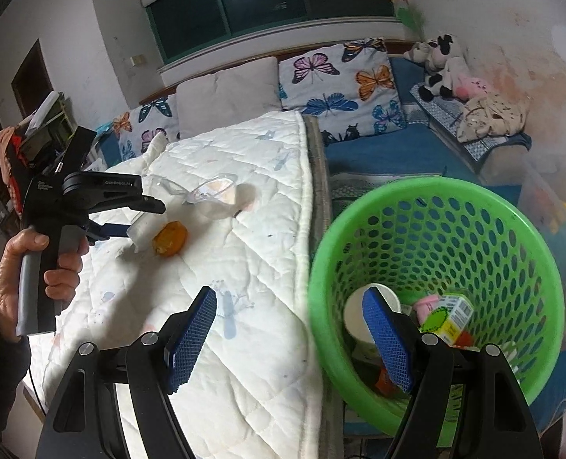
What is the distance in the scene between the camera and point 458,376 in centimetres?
5.5

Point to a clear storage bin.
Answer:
[560,218]

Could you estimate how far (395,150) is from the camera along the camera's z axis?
87.7 centimetres

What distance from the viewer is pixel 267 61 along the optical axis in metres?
0.935

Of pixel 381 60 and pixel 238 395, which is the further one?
pixel 381 60

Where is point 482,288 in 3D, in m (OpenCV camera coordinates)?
(0.280, 0.084, 0.245)

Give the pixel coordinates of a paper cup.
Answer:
[359, 319]

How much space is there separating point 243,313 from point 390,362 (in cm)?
13.8

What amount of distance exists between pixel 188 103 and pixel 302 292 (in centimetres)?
125.2

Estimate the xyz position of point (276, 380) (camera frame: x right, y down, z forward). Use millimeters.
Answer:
(-5, 106, 146)

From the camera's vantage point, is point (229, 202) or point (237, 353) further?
point (229, 202)

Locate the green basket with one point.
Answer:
(537, 249)

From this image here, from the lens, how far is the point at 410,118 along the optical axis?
3.370 feet

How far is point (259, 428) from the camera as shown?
12.1 cm

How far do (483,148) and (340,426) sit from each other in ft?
2.781

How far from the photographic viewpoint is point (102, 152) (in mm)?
1396

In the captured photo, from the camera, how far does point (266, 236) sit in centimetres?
24.8

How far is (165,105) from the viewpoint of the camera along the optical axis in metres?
1.096

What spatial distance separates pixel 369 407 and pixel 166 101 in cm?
146.3

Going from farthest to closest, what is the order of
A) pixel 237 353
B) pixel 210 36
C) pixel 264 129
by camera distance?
1. pixel 210 36
2. pixel 264 129
3. pixel 237 353
